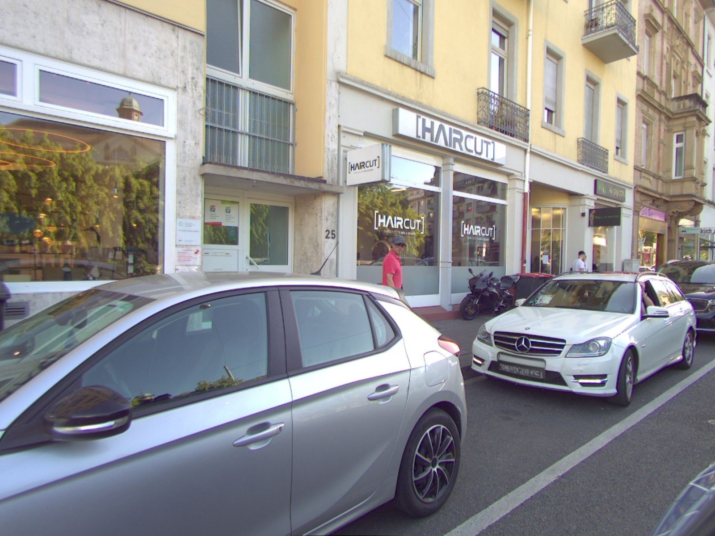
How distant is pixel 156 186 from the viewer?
261 inches

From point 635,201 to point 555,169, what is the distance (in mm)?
7154

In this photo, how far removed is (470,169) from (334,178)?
4.50 m

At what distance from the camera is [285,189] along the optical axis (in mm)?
7821

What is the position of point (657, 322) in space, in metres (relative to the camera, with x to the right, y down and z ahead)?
(3.75, 0.65, 5.66)

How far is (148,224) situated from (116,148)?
2439 millimetres

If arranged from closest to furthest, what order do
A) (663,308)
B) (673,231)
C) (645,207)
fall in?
(663,308) < (645,207) < (673,231)

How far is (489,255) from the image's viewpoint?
1386 cm

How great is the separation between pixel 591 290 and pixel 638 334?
265 cm

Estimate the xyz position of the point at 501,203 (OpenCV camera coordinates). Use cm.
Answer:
(389, -169, 1214)

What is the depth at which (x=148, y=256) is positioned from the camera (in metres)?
6.99

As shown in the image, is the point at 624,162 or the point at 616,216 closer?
the point at 616,216

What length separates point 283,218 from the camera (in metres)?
8.64

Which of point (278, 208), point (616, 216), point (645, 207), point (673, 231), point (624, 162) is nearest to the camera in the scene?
point (278, 208)

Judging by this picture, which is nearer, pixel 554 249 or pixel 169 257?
pixel 169 257

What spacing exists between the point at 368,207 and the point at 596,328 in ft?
36.3

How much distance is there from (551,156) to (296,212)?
28.9 ft

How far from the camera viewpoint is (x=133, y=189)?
765 centimetres

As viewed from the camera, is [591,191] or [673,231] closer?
[591,191]

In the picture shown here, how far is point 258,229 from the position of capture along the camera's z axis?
30.7 ft

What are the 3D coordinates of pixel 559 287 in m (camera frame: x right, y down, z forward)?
(3.25, 0.31, 7.23)

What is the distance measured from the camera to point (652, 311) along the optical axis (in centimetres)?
556

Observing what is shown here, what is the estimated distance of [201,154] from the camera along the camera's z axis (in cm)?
699
